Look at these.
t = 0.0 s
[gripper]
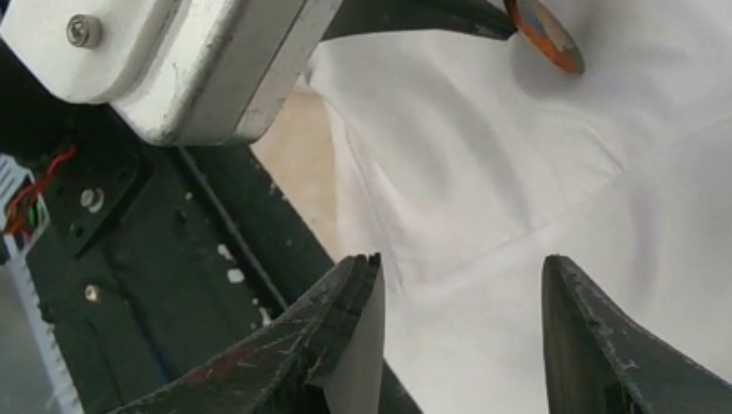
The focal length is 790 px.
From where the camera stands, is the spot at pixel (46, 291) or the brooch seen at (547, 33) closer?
The brooch seen at (547, 33)
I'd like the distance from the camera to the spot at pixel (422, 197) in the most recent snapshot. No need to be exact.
Approx. 33 centimeters
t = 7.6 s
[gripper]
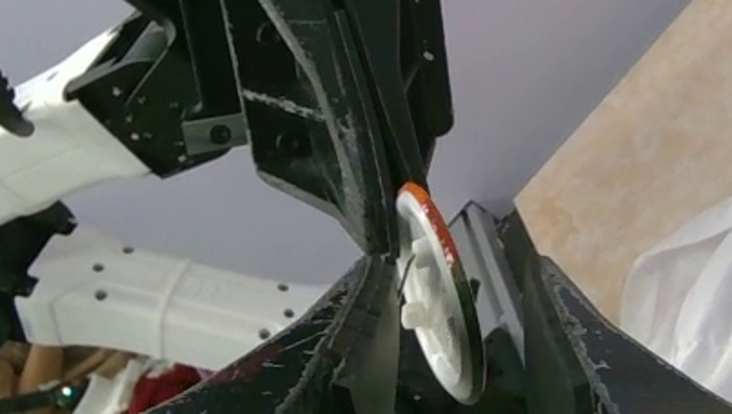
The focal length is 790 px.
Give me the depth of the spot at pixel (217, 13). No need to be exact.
Approx. 23 centimeters
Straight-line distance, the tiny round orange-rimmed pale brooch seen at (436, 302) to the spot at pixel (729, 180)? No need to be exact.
Approx. 43 centimeters
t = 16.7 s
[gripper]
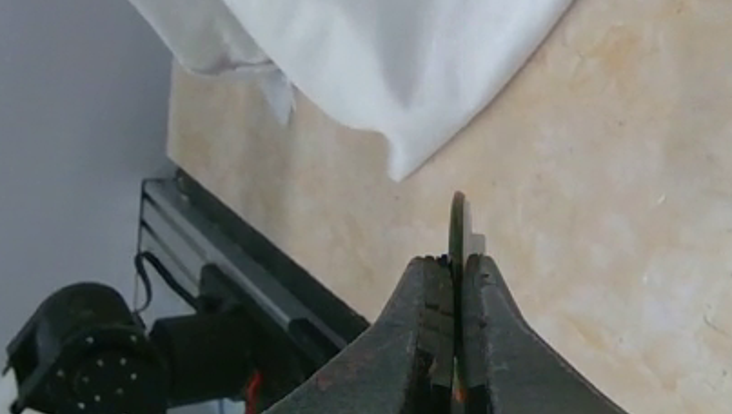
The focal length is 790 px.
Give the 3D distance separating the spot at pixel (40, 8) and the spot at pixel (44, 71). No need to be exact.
Approx. 6 centimeters
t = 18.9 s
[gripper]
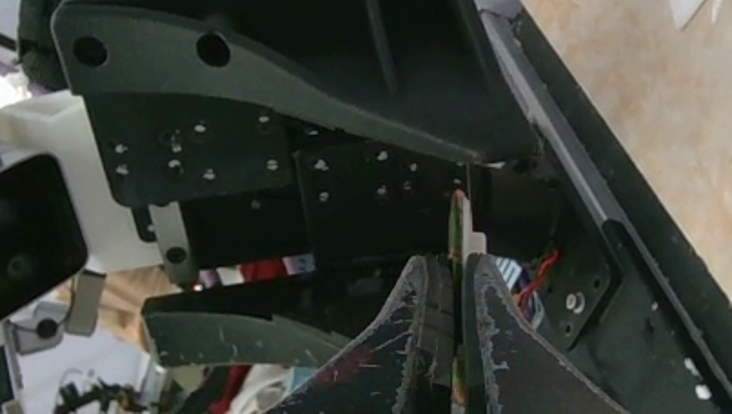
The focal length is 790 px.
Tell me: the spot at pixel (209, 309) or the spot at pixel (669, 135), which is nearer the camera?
The spot at pixel (209, 309)
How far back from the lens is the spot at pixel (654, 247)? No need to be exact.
Approx. 46 centimeters
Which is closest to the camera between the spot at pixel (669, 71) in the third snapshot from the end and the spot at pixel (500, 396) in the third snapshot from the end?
The spot at pixel (500, 396) in the third snapshot from the end
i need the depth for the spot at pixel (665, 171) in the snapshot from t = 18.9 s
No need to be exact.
Approx. 46 centimeters
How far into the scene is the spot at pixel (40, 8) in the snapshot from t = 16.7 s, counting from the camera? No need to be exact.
Approx. 75 centimeters
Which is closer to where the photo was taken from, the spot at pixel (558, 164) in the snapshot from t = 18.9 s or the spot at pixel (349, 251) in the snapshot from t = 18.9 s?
The spot at pixel (349, 251) in the snapshot from t = 18.9 s
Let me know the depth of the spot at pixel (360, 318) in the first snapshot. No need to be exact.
Approx. 12 centimeters
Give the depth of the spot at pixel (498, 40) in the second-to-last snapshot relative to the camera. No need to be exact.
Approx. 32 centimeters
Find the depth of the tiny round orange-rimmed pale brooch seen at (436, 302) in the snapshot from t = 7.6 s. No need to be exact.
Approx. 15 centimeters
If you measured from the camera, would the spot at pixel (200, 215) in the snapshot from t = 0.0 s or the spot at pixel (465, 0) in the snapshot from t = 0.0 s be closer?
The spot at pixel (465, 0) in the snapshot from t = 0.0 s
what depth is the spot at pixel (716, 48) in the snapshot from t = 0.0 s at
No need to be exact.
Approx. 26 centimeters
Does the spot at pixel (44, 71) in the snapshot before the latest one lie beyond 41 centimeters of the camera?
Yes
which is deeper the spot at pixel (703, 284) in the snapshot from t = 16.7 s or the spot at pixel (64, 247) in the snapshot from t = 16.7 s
The spot at pixel (64, 247) in the snapshot from t = 16.7 s
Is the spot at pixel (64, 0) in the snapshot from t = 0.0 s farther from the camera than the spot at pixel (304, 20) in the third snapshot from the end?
No
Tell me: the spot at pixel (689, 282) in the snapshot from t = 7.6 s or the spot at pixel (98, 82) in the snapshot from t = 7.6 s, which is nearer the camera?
The spot at pixel (98, 82) in the snapshot from t = 7.6 s
